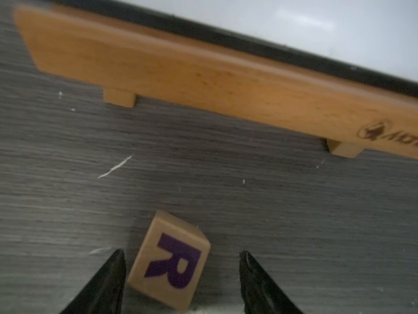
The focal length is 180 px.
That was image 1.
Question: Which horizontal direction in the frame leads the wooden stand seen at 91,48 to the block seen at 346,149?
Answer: right

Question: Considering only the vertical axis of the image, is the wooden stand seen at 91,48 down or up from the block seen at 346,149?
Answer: up

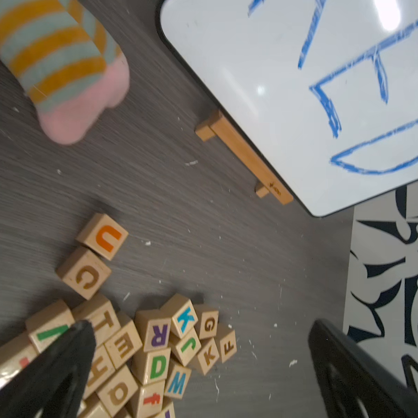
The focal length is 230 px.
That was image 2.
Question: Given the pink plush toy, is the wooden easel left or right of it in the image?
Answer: right

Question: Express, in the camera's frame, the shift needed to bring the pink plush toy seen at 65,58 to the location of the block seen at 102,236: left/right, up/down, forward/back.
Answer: 3 millimeters to the right / 120 millimeters down / 55 millimeters forward

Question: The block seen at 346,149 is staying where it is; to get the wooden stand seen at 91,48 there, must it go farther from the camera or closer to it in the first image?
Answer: farther

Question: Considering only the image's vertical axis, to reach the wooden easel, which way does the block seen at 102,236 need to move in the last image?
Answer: up

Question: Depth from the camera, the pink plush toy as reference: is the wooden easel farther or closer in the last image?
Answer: farther

